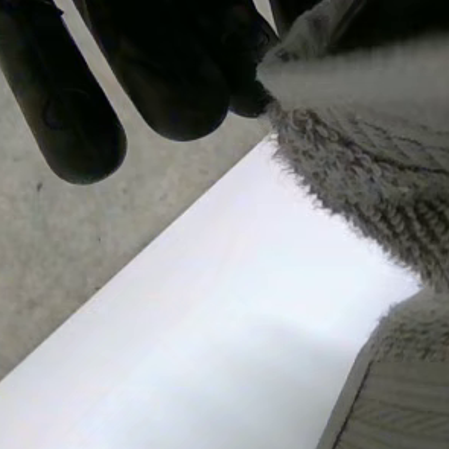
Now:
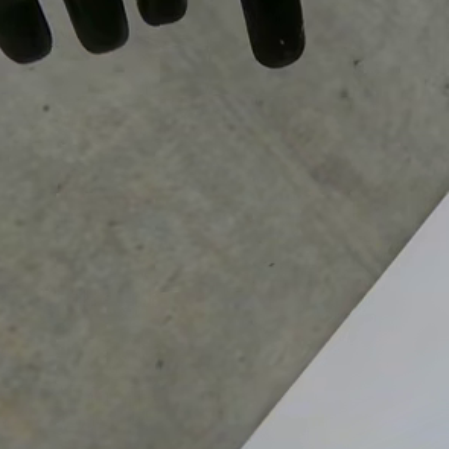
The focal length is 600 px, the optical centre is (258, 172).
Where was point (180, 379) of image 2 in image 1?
[59, 203]
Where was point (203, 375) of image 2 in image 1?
[83, 201]
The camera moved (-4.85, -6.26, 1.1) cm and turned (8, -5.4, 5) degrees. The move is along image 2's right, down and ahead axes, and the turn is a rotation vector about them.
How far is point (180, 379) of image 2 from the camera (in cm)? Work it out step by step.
Same point in image 1: (59, 203)
Lens distortion: small
With the camera's turn undone = (59, 203) rotated by (-8, 5.4, -5) degrees = (124, 301)
Disparity in y = 301 - 379 = -78 px
Pixels from centre = 301 - 172 = 129 px
Depth = (focal length * move down - pixels from centre * move ahead) / disparity = (600 * (-6.26) - 129 * 1.1) / (-78) = (-3756 - 141.9) / (-78) = -3897.9 / (-78) = 50.0 cm
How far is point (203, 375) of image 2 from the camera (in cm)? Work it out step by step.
Same point in image 1: (83, 201)
Lens distortion: small
With the camera's turn undone = (83, 201) rotated by (-8, 5.4, -5) degrees = (147, 297)
Disparity in y = 297 - 375 = -78 px
Pixels from centre = 297 - 172 = 125 px
Depth = (focal length * move down - pixels from centre * move ahead) / disparity = (600 * (-6.26) - 125 * 1.1) / (-78) = (-3756 - 137.5) / (-78) = -3893.5 / (-78) = 49.9 cm
